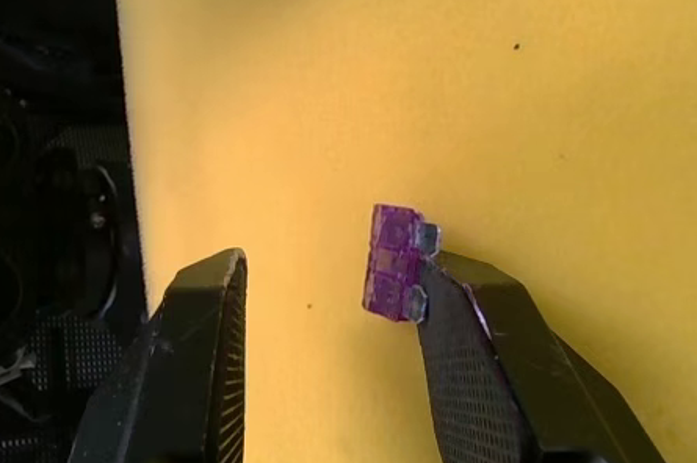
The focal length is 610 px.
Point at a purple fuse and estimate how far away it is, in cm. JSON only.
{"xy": [404, 236], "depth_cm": 10.0}
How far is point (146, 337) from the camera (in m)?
0.072
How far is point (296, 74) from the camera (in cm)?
13.8
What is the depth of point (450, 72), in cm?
10.4
